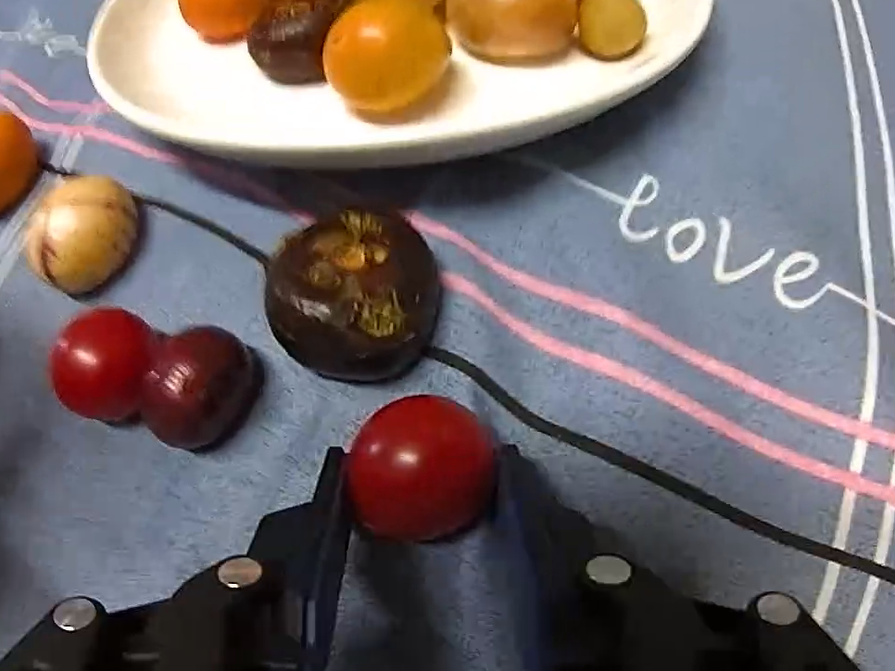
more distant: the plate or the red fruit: plate
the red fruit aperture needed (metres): 0.029
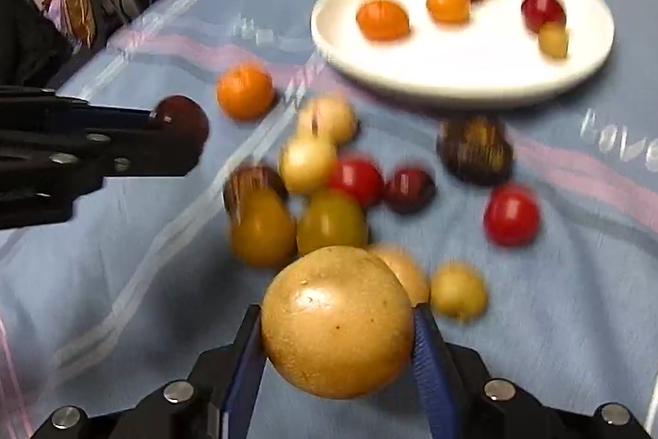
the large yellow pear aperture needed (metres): 0.043
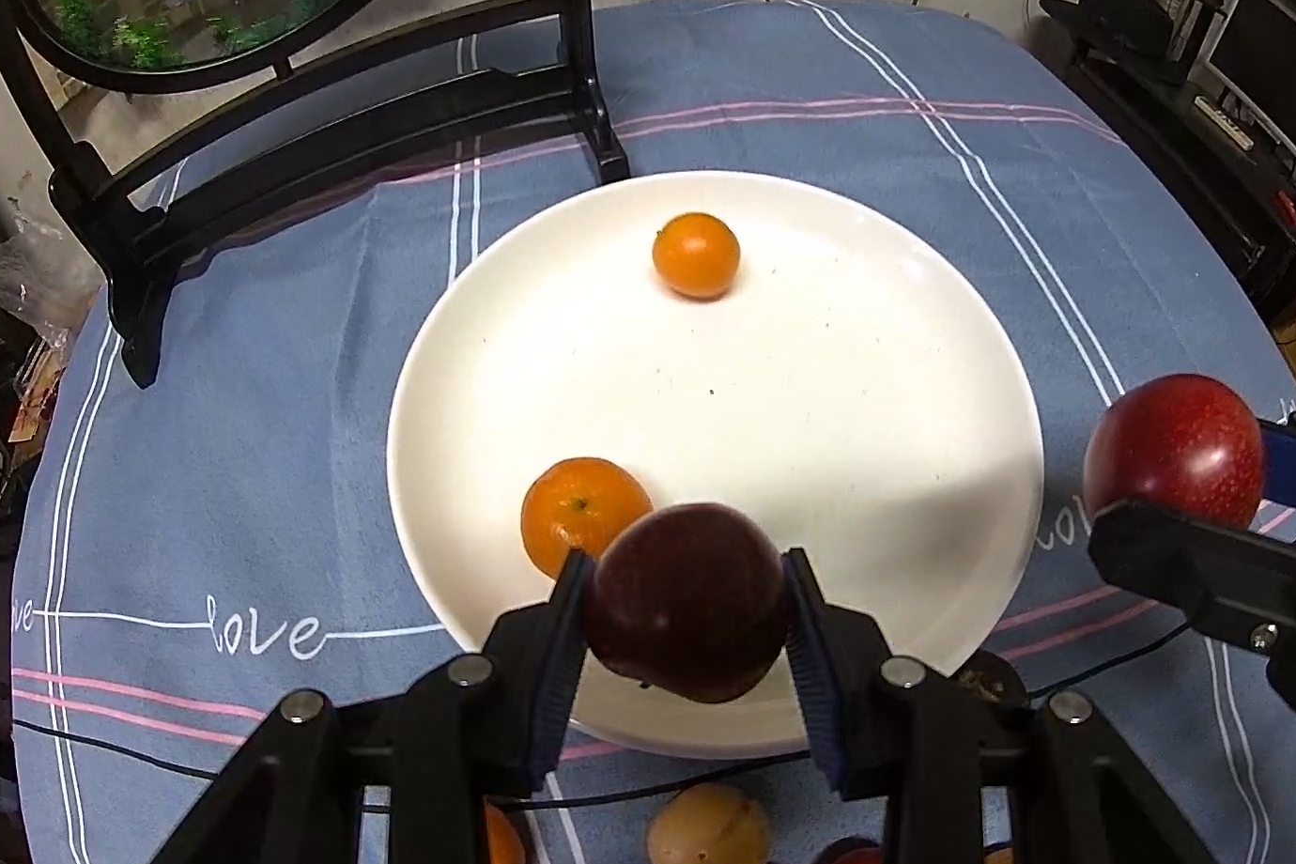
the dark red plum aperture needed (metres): 0.037
